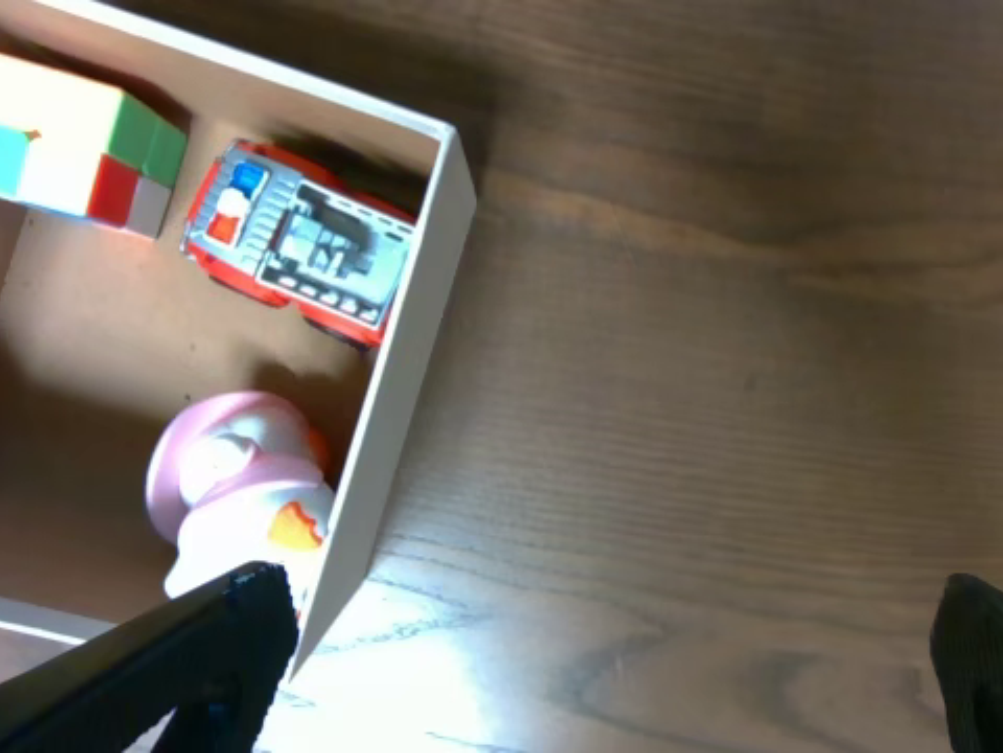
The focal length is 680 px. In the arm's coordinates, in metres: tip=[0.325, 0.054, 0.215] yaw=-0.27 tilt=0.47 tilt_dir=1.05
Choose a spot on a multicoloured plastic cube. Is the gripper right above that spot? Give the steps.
Multicoloured plastic cube: at (63, 147)
Spot straight below the gripper: (545, 462)
Offset right in the picture ≈ -0.177 m
Offset up in the picture ≈ 0.120 m
Picture right, in the arm's axes = (cos(yaw), sin(yaw)) = (cos(-0.27), sin(-0.27)) = (0.964, -0.267)
Picture up, in the arm's axes = (-sin(yaw), cos(yaw)) = (0.267, 0.964)
Move = offset right × picture right + offset up × picture up = -0.177 × (0.964, -0.267) + 0.120 × (0.267, 0.964) = (-0.139, 0.163) m
Goal = tip + move = (0.325, 0.054) + (-0.139, 0.163) = (0.186, 0.217) m
Distance to move = √((-0.139)² + 0.163²) = 0.214 m
Lined up (within 0.02 m)? 0.214 ≥ 0.02, so no
